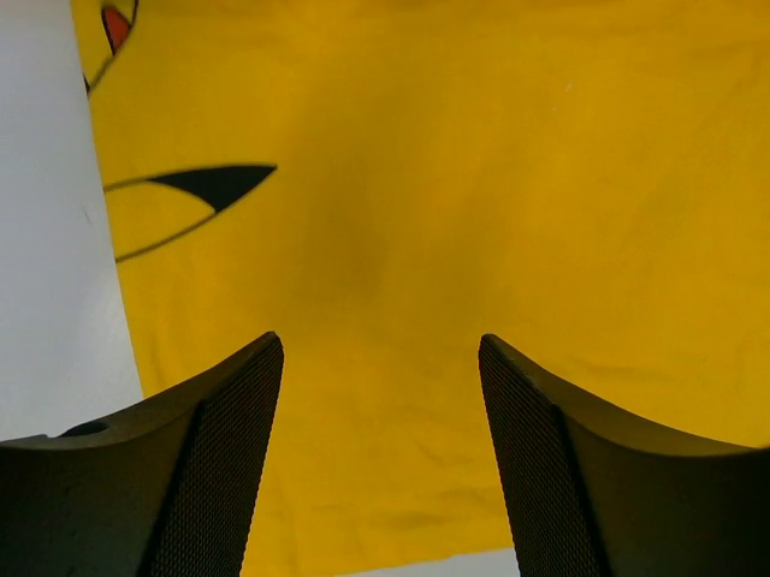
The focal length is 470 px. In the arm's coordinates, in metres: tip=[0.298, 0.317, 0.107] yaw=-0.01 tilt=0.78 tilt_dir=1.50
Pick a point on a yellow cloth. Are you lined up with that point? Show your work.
Yellow cloth: at (538, 173)
Where the gripper would land if lowered vertically: (370, 307)
Error right in the picture ≈ 0.082 m
Error up in the picture ≈ 0.068 m
Picture right, in the arm's axes = (cos(yaw), sin(yaw)) = (cos(-0.01), sin(-0.01)) = (1.000, -0.010)
Picture up, in the arm's axes = (-sin(yaw), cos(yaw)) = (0.010, 1.000)
Move = error right × picture right + error up × picture up = 0.082 × (1.000, -0.010) + 0.068 × (0.010, 1.000) = (0.083, 0.067) m
Goal = tip + move = (0.298, 0.317) + (0.083, 0.067) = (0.381, 0.384) m
Length of the move = √(0.083² + 0.067²) = 0.107 m
Lined up (within 0.02 m)? 0.107 ≥ 0.02, so no
